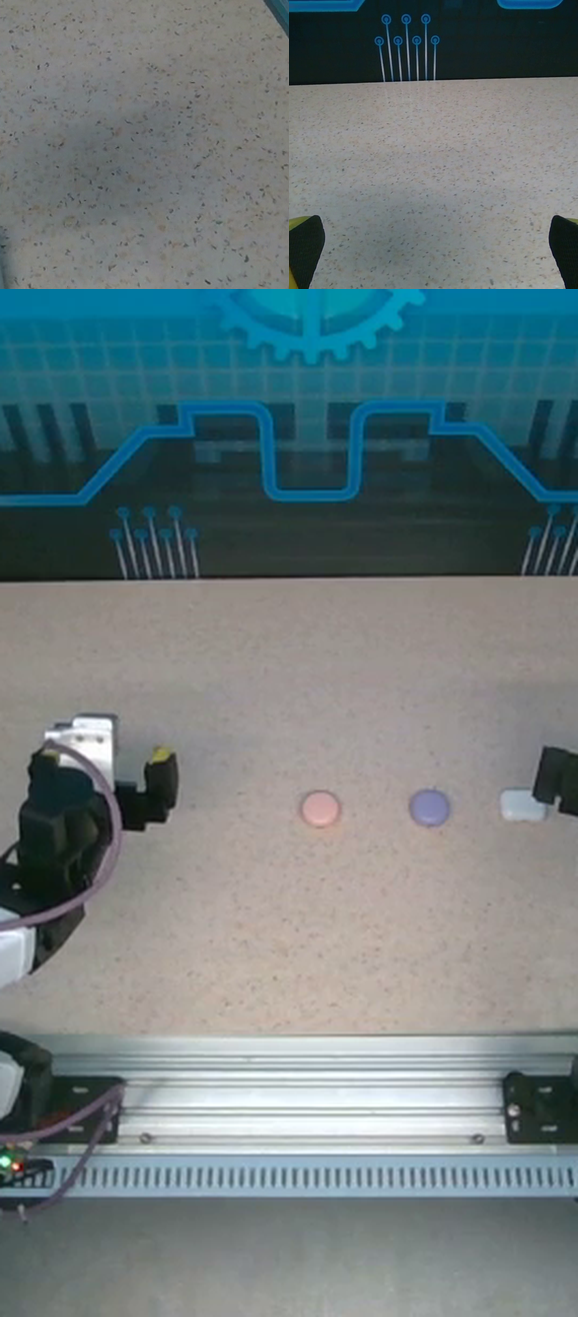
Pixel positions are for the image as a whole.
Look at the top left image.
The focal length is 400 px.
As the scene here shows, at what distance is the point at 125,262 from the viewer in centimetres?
23.2

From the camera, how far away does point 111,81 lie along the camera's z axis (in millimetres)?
285

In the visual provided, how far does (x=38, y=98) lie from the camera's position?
10.55 inches

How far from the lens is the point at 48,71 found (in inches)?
10.98

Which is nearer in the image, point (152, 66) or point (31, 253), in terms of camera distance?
point (31, 253)

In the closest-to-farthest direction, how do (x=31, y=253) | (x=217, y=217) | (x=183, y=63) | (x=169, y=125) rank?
(x=31, y=253), (x=217, y=217), (x=169, y=125), (x=183, y=63)

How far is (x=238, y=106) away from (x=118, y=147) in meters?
0.09

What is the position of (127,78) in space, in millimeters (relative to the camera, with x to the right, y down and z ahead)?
(-13, -48, 288)

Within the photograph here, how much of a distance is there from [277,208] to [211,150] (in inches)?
2.12

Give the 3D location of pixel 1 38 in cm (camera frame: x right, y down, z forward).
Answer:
(-10.7, -8.0, 28.4)

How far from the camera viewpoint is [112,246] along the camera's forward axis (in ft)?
0.77

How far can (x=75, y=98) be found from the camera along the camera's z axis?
0.27 metres

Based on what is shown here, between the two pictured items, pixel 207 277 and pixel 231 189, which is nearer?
pixel 207 277

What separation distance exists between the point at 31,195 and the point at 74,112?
65 mm

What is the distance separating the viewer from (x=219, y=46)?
0.32m

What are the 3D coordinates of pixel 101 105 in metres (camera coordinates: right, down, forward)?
(-0.030, -0.027, 0.275)

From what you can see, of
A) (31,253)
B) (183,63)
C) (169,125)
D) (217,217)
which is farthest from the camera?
(183,63)

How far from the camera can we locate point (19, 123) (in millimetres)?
257

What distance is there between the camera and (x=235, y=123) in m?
0.29

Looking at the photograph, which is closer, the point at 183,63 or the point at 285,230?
the point at 285,230

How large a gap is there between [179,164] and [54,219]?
0.291 feet

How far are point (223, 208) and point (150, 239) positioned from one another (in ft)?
0.17

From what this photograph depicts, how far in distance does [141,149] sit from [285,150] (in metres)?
0.10
